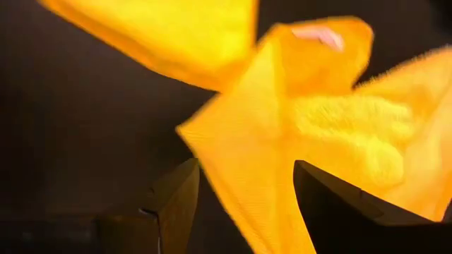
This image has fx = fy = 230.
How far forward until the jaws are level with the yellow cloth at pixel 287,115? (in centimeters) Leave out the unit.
5.2
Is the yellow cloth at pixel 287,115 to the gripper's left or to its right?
right
